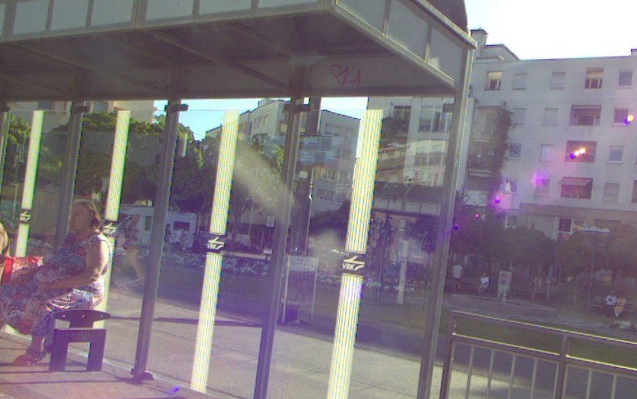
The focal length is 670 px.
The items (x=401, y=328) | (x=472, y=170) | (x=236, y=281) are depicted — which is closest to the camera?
(x=401, y=328)

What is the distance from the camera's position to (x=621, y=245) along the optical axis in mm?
34678

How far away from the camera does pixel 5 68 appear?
7.21 m

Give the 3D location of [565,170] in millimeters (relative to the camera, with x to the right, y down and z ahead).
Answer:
(19787, -2326, 52044)

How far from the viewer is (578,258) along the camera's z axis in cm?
3144

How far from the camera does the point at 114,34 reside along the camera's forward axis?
3.99 meters

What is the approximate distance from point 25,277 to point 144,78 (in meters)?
1.85

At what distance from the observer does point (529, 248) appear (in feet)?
153

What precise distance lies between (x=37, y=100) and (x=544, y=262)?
1703 inches

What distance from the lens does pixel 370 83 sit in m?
4.57

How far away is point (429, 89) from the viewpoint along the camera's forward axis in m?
4.29

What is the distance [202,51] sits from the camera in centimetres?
417

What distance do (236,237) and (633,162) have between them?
1860 inches

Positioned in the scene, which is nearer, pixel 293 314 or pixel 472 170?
pixel 293 314

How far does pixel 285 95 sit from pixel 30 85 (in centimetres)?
332

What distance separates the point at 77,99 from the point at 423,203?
93.9 feet

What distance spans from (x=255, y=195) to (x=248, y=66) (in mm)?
74755

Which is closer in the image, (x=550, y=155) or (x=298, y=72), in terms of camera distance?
(x=298, y=72)

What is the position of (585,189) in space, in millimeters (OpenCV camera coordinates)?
(21137, -819, 51253)

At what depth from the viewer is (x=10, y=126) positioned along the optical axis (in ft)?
24.2

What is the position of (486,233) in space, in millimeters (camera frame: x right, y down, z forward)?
(9451, 1803, 36722)

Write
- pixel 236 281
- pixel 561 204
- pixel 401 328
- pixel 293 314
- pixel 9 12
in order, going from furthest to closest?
pixel 561 204 → pixel 236 281 → pixel 401 328 → pixel 293 314 → pixel 9 12

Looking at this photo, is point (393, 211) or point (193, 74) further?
point (393, 211)
